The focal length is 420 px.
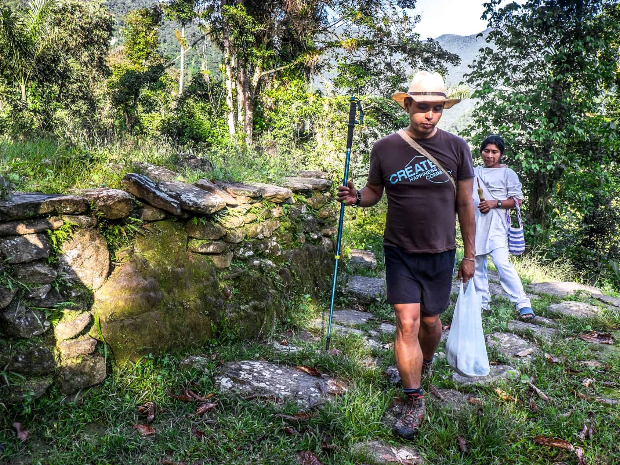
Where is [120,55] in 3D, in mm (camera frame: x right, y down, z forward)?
(-12288, -11438, 27508)

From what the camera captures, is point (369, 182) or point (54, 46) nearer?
point (369, 182)

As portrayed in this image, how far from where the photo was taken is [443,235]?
290 cm

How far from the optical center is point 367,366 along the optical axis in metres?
3.45

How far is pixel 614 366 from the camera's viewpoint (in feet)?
12.0

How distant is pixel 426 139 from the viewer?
2.93 metres

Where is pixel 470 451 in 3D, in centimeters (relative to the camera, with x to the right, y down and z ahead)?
(96, 130, 251)

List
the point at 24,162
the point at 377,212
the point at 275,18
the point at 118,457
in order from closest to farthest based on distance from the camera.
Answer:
1. the point at 118,457
2. the point at 24,162
3. the point at 377,212
4. the point at 275,18

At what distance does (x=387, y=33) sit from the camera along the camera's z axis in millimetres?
17816

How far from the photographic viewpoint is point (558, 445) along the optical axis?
2.57 m

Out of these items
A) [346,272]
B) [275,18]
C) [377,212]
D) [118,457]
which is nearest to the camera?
[118,457]

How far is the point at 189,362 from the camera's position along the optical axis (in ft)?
10.3

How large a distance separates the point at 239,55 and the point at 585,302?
49.6 ft

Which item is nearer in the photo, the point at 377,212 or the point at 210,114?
the point at 377,212

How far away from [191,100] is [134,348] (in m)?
22.8

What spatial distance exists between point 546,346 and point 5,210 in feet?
15.0

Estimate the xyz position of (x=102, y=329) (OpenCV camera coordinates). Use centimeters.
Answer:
(-137, 64, 281)

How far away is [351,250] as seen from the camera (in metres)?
8.63

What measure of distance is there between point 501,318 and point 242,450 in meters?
3.57

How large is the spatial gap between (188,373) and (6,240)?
1.43m

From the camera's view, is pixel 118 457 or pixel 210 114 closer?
pixel 118 457

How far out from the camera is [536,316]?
529 centimetres

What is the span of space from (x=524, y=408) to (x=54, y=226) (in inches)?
134
